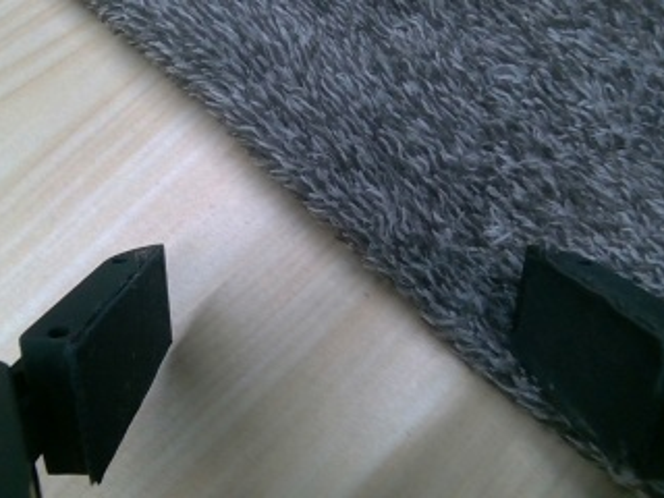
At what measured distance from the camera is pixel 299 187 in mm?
102

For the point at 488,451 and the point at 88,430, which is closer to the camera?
the point at 88,430

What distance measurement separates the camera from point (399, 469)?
96 mm

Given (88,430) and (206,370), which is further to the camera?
(206,370)

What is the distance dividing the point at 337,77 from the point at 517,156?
0.05 meters

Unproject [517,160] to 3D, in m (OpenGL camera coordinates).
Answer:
(0.042, 0.020, -0.104)

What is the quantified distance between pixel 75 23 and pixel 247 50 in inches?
2.71

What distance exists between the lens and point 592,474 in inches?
3.79

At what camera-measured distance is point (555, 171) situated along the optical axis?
10.4 cm

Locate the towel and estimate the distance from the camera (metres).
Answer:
[507,123], 0.108 metres

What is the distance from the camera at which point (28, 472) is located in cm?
4.4

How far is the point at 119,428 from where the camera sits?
0.226 feet

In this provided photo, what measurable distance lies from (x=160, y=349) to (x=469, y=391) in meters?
0.07

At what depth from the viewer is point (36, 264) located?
11.1 cm

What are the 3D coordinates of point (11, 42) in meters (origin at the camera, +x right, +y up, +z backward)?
(-0.103, 0.066, -0.137)

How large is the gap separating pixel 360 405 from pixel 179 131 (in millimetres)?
88

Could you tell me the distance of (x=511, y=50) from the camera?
0.12 m
